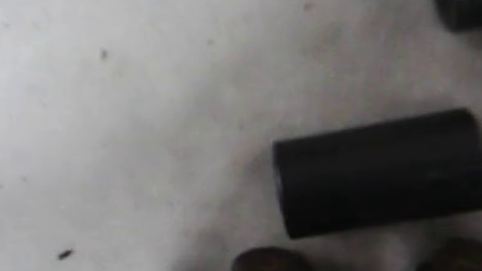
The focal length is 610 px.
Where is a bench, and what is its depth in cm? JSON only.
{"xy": [39, 60], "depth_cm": 11.1}
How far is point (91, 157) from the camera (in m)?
0.114
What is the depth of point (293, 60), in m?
0.107
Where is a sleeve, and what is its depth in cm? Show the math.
Location: (381, 173)
Endpoints: (374, 123), (391, 223)
Size in the image = sqrt((391 - 374)**2 + (223 - 123)**2) = 101 px
True size ~ 1.6 cm
Distance = focal length * true size / size in the image = 610 * 1.6 / 101 = 9.7 cm
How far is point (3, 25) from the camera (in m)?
0.110
